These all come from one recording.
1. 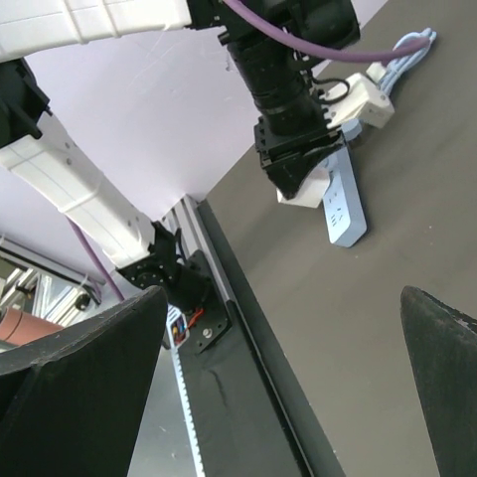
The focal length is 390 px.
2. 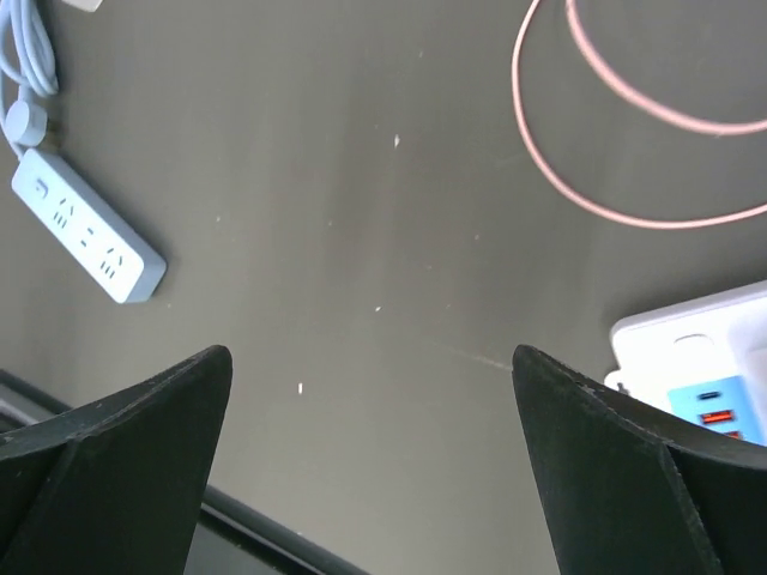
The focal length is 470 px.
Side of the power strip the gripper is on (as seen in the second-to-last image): left
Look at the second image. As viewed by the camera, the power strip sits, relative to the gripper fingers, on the left.
